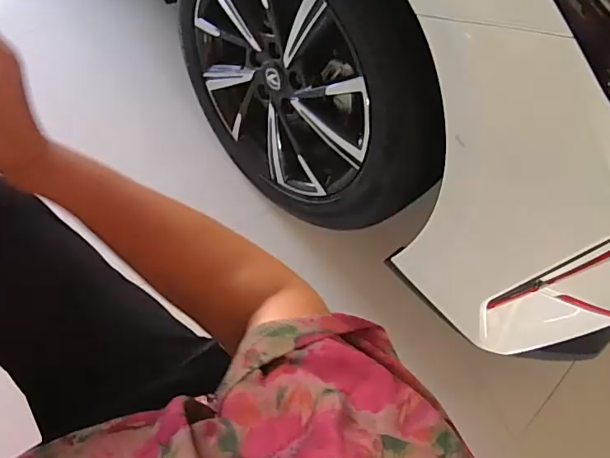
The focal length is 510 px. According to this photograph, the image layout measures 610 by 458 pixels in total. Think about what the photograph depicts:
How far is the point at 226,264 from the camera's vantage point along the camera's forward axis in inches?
14.53

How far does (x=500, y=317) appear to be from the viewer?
2.679 feet

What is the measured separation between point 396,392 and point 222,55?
34.75 inches

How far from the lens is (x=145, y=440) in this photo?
288 millimetres

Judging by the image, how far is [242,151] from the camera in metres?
1.109

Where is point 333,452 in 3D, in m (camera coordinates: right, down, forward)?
(0.017, 0.100, 0.216)

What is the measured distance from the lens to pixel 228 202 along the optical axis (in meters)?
1.296

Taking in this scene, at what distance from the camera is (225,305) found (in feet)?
1.269

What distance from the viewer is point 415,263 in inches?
33.34

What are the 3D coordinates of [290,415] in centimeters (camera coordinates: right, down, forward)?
(-0.5, 10.3, 26.9)

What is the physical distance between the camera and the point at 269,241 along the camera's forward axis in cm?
125.9

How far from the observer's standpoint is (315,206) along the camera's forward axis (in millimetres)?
986

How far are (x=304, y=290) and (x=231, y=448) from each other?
0.160 metres

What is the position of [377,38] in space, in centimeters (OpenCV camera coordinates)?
(10.9, -25.6, 65.8)
